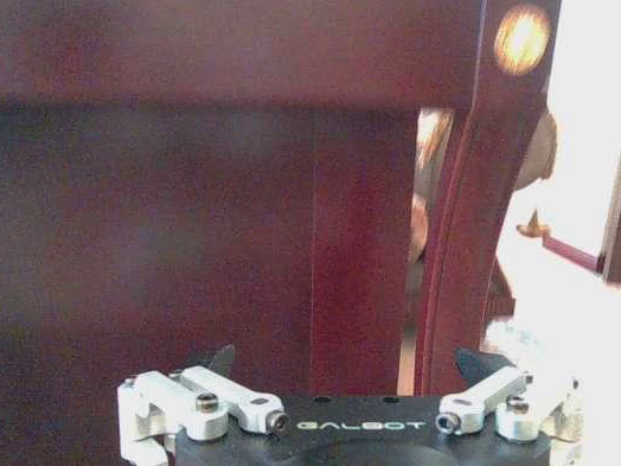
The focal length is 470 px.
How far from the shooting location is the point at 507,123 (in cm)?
40.7

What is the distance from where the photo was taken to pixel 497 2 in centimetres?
37.4

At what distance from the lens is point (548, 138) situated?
4.018ft

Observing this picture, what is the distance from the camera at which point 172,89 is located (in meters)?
0.36

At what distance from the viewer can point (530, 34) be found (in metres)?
0.38

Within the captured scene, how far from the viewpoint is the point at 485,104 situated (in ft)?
1.29
